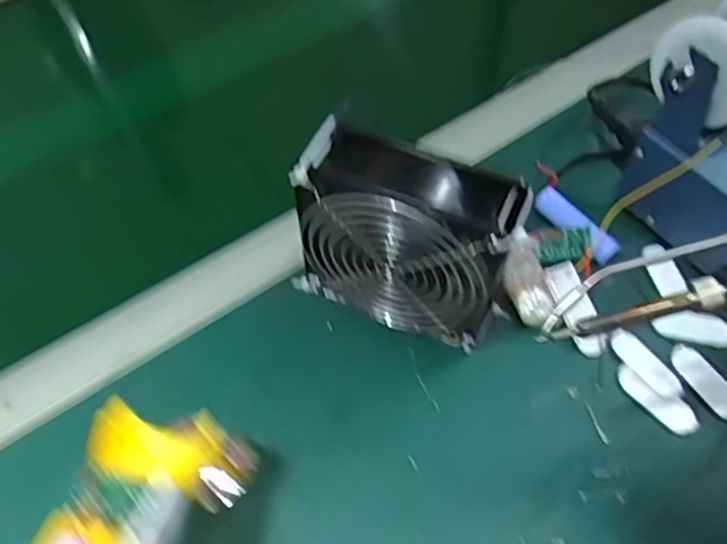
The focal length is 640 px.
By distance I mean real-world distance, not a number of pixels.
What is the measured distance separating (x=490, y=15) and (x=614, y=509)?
1024mm

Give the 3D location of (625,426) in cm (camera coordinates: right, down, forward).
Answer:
(15.6, 9.2, 37.6)

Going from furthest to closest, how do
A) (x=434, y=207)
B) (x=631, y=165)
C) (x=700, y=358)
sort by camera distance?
(x=631, y=165)
(x=700, y=358)
(x=434, y=207)

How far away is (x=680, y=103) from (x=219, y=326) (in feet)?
1.053

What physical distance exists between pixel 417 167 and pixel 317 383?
0.151m

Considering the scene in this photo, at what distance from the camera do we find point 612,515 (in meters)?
0.350

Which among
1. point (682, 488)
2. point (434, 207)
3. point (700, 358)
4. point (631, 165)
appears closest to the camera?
point (434, 207)

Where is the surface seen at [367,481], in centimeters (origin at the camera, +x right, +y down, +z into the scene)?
(0.3, 12.1, 36.1)

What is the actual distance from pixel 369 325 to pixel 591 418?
0.148 m

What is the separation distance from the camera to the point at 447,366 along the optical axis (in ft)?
1.316

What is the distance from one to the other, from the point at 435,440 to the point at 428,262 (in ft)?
0.354

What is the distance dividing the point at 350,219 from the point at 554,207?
0.588ft

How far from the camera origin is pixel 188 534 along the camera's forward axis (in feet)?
1.120

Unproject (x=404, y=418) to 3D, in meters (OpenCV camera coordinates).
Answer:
(0.025, 0.089, 0.382)

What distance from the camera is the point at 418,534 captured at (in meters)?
0.344

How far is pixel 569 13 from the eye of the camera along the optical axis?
118.5 cm

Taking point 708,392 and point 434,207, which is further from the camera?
point 708,392

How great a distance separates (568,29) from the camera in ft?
3.951

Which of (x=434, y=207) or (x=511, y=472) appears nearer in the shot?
(x=434, y=207)

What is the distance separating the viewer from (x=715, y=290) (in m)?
0.236

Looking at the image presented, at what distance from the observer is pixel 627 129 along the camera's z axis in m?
0.445

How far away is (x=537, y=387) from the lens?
388mm
